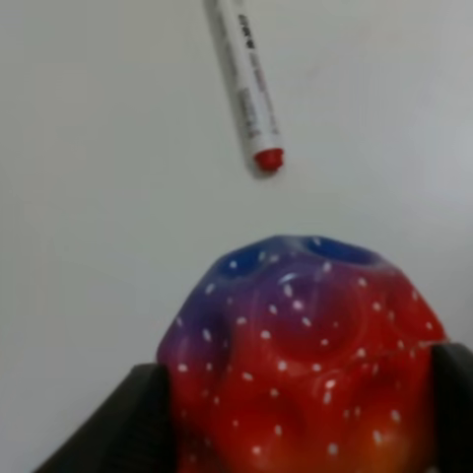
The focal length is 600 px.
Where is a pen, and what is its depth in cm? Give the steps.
Location: (247, 83)
Edges: (234, 88), (264, 80)
Span in pixels = √((264 - 234)² + (88 - 80)²) = 31 px
True span ≈ 1.6 cm
Distance = focal length · true span / span in pixels = 600 · 1.6 / 31 = 31.0 cm
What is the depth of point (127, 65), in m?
0.306
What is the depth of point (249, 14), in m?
0.314
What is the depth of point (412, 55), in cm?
31.0
